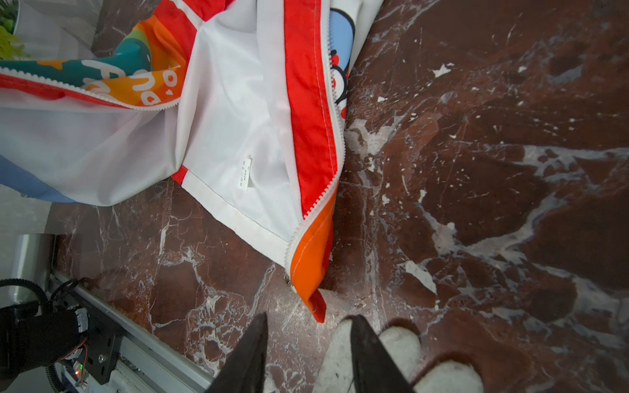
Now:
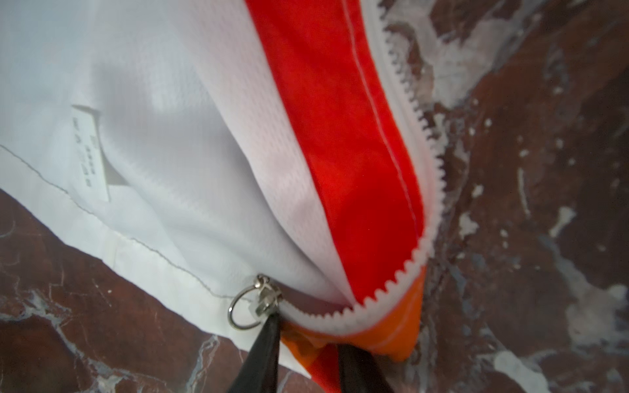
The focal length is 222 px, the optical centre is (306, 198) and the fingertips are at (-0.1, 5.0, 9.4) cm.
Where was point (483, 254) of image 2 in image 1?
[393, 212]
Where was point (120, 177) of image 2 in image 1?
[252, 184]
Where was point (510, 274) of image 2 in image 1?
[405, 221]
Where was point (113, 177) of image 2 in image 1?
[250, 183]
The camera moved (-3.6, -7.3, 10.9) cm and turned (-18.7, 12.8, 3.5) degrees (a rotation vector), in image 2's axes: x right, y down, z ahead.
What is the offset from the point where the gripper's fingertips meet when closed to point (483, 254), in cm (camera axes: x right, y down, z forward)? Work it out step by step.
In image 1: (393, 212)
Lens distortion: small
Without the rotation = (393, 212) rotated by (18.7, -12.8, -3.5) degrees = (340, 135)
Shift in x = 340 - 483 = -143 px
Pixels from centre = 340 - 306 = 34 px
Depth = (focal length * move right - pixels from centre * move ahead) / shift = (222 * (-3.6) - 34 * 10.9) / (-143) = (-799.2 - 370.6) / (-143) = -1169.8 / (-143) = 8.2 cm
Right of the camera ~ 6.6 cm
Down from the camera ~ 1.9 cm
From the fingertips = (right, down, depth) - fingertips = (6.6, 1.9, 8.2) - (-0.1, 5.0, 9.4) = (6.7, -3.1, -1.2) cm
If I closed now, would that point be between the fingertips? no
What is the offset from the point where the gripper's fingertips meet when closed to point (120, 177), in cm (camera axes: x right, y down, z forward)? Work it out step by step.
In image 1: (252, 184)
Lens distortion: small
Without the rotation = (252, 184) rotated by (18.7, -12.8, -3.5) degrees = (185, 107)
Shift in y = 107 - 177 = -70 px
Pixels from centre = 107 - 198 = -91 px
Depth = (focal length * move down - pixels from centre * move ahead) / shift = (222 * (-7.3) - (-91) * 10.9) / (-70) = (-1620.6 - (-991.9)) / (-70) = -628.7 / (-70) = 9.0 cm
Right of the camera = (x - centre x) * depth / focal length = (120 - 306) * 9.0 / 222 = -7.5 cm
Down from the camera = (y - centre y) * depth / focal length = (177 - 198) * 9.0 / 222 = -0.9 cm
From the fingertips = (right, down, depth) - fingertips = (-7.5, -0.9, 9.0) - (-0.1, 5.0, 9.4) = (-7.4, -5.9, -0.4) cm
If I closed now, would that point be between the fingertips? no
